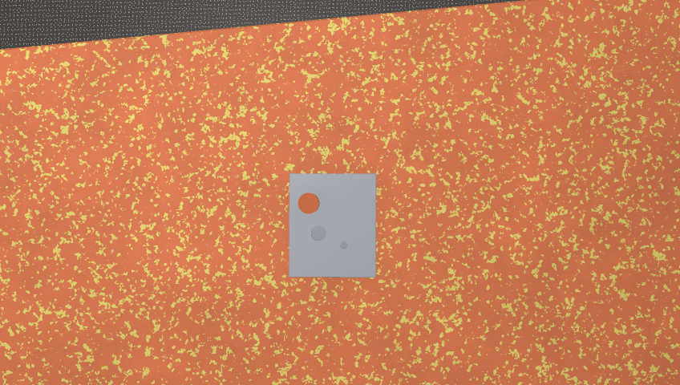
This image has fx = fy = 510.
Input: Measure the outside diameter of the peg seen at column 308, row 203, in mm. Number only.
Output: 19
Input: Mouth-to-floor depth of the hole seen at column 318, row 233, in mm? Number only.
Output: 3
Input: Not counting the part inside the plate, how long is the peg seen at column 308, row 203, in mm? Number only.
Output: 9
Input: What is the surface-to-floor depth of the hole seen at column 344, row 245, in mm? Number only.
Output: 3
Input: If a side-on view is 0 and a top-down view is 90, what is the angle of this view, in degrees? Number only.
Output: 89
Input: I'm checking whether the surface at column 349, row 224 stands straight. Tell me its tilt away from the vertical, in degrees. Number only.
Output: 90
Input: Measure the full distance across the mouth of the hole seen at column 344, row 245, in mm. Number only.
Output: 7
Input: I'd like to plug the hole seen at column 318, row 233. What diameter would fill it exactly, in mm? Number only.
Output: 14
